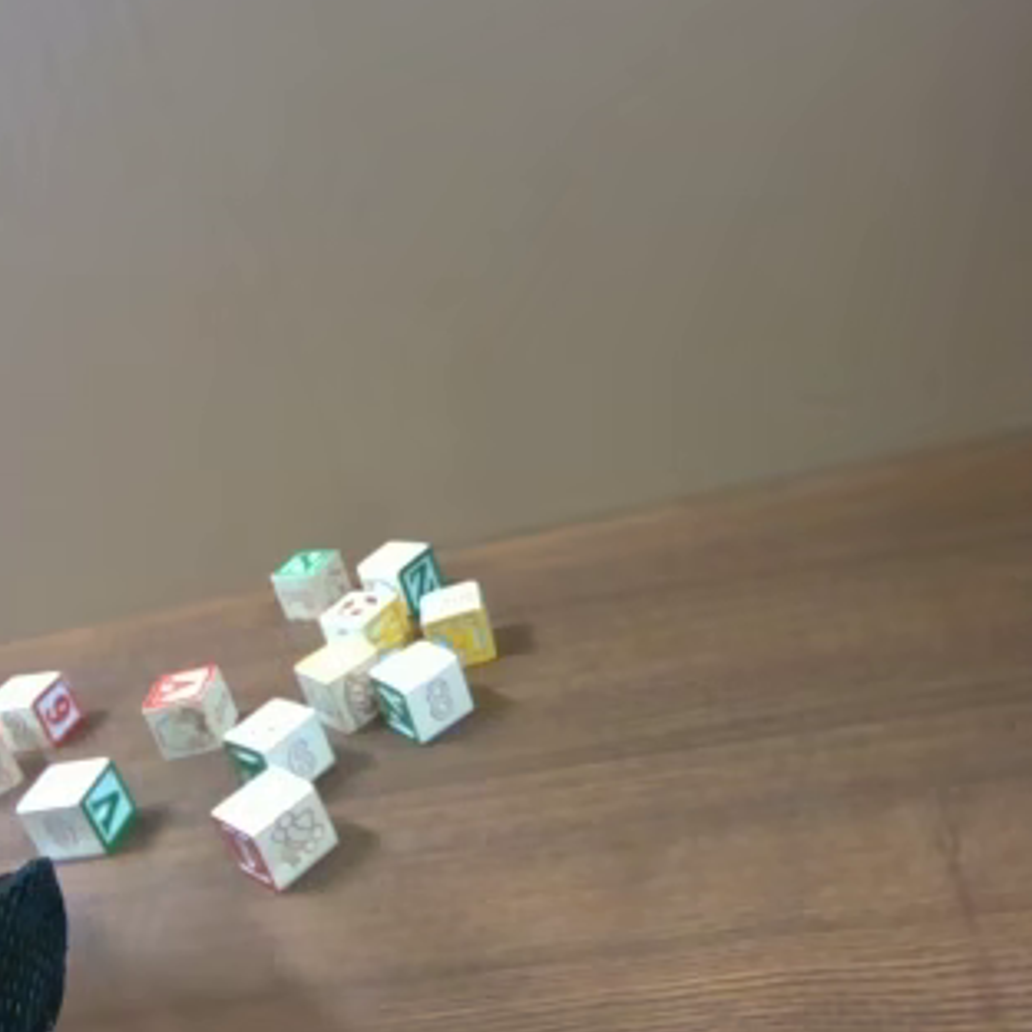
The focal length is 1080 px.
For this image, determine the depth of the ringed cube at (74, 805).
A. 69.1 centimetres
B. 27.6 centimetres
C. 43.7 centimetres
C.
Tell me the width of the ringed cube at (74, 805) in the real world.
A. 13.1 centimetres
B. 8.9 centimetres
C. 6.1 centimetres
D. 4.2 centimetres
D.
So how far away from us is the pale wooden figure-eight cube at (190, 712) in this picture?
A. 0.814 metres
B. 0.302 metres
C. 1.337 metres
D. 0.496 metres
D.
